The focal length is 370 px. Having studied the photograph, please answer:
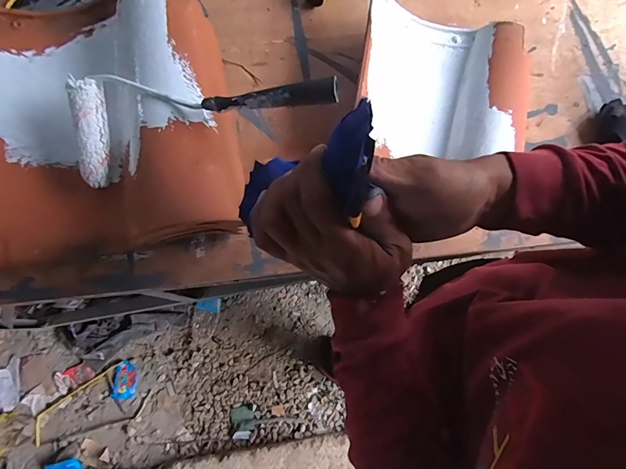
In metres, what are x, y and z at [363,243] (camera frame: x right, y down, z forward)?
(0.036, 0.006, 0.264)

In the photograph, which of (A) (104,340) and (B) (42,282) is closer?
(B) (42,282)

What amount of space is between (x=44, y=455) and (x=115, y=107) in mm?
1320

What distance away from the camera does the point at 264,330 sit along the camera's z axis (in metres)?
1.35

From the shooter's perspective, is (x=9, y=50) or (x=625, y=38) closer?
(x=9, y=50)

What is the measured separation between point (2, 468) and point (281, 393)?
90.0 centimetres

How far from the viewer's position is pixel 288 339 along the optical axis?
1.34m

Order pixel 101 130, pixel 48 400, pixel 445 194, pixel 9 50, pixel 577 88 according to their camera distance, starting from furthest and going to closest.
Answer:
pixel 48 400, pixel 577 88, pixel 9 50, pixel 101 130, pixel 445 194

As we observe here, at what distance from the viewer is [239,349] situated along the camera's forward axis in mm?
1324

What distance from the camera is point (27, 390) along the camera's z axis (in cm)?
126.0

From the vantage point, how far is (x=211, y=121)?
40.6 centimetres

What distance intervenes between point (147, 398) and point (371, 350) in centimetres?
124.1

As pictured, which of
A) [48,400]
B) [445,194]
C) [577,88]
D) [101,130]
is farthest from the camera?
[48,400]

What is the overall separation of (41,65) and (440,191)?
503mm

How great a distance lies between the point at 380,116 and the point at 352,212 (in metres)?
0.41

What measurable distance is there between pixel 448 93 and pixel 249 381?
43.37 inches

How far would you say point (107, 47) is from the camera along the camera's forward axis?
1.486ft

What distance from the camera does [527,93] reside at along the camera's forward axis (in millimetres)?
655

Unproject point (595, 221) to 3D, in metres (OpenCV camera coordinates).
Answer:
(0.218, -0.010, 0.284)

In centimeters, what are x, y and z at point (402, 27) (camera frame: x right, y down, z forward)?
(15.7, -36.2, 64.5)

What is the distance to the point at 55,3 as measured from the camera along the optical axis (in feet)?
2.25

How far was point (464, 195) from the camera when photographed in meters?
0.25

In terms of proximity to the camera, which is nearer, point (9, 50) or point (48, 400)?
point (9, 50)
